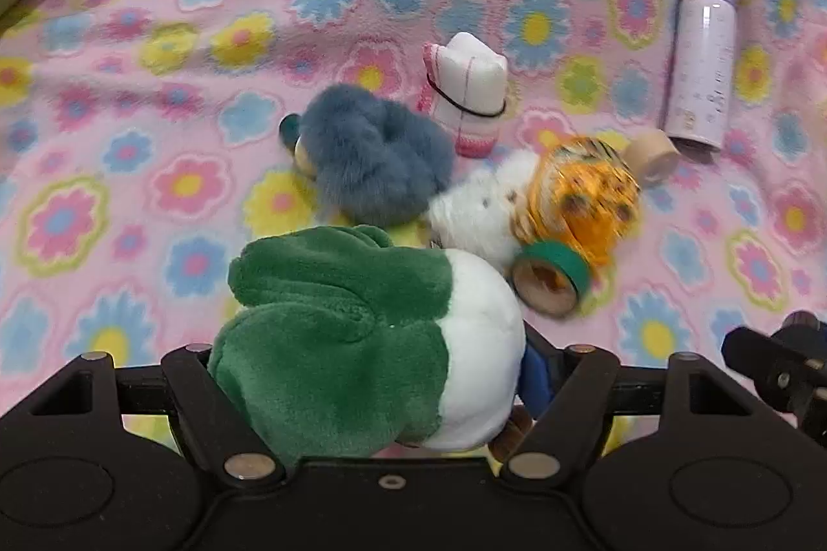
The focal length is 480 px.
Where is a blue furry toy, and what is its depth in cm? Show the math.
Location: (376, 159)
Edges: (325, 90), (421, 213)
Size in the image = sqrt((421 - 325)^2 + (213 - 90)^2) = 156 px
Real size: about 9.7 cm
Depth = focal length * real size / size in the image = 480 * 9.7 / 156 = 29.8 cm
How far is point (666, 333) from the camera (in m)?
0.270
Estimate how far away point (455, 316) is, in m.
0.105
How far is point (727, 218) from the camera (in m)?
0.345
